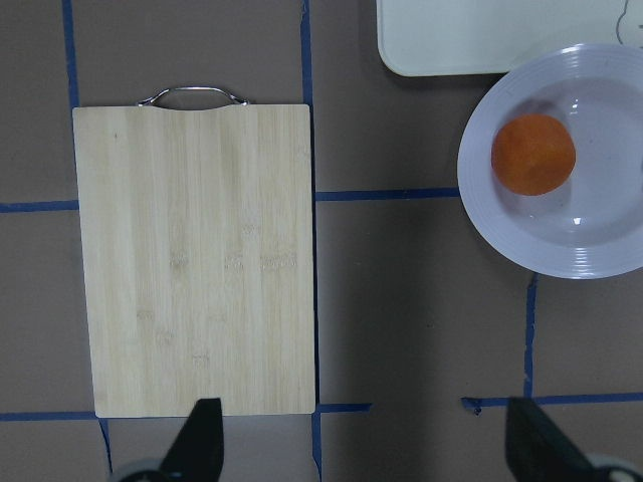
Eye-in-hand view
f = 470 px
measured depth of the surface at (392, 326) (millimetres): 502
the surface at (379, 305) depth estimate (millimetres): 499
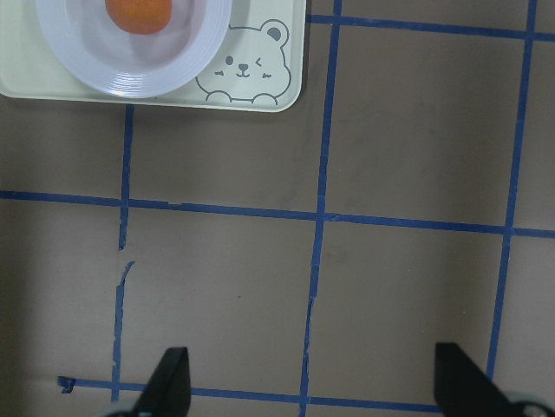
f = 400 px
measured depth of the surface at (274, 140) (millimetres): 493
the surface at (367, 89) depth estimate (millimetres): 489
